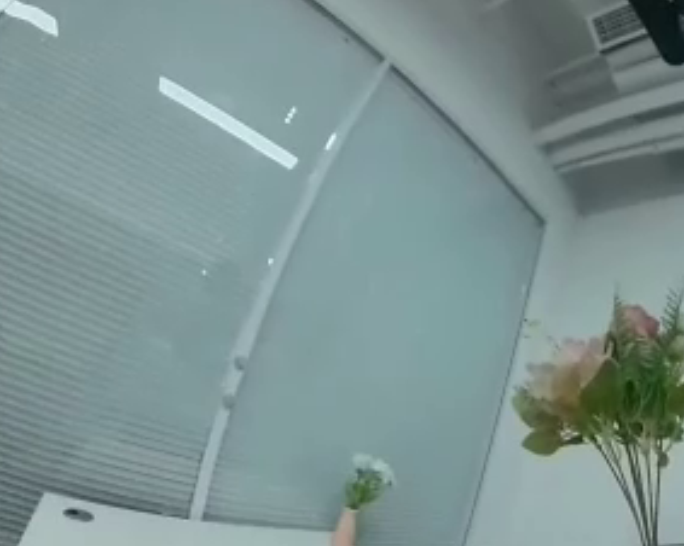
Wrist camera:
Input: Find the depth of pixel 561,175. Answer in meters.
Output: 1.85 metres.
Input: Is pixel 414,235 further away from the camera than pixel 499,37? Yes or no?
Output: No.
Input: Range to pixel 477,392, in meters?
Output: 1.32 metres.
Input: depth of pixel 518,97 relative to pixel 303,532, how much more
Answer in meters.
Output: 0.85 metres.
Input: In this picture, how far from the camera is pixel 523,199, in meters?
Output: 1.64 metres.
